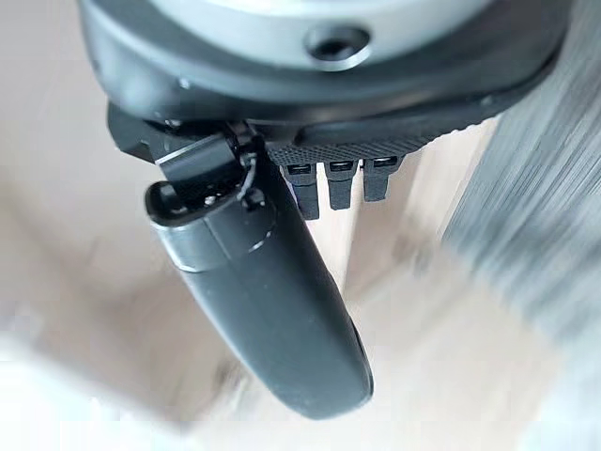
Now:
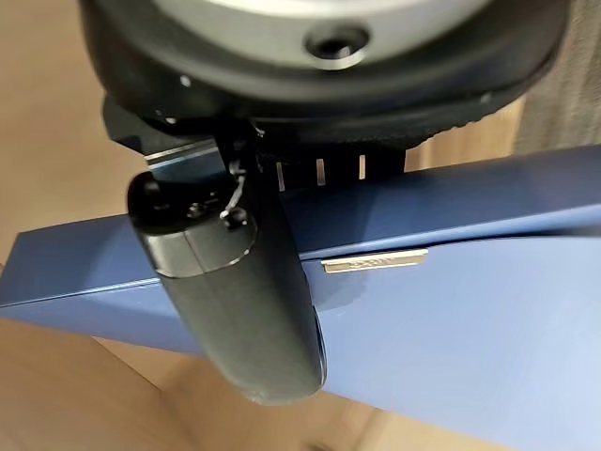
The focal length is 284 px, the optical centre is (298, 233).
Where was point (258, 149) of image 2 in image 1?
on the gripper
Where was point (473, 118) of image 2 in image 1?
on the gripper
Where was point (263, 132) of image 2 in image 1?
on the gripper
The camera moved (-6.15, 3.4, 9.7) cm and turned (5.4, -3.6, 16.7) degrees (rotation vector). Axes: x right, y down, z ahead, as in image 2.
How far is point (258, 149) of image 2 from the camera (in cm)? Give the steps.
Same point in image 1: it moves with the camera, so can't triangulate
Depth ≈ 7.1 cm
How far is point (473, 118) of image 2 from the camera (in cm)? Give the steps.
Same point in image 1: it moves with the camera, so can't triangulate
Depth ≈ 6.2 cm
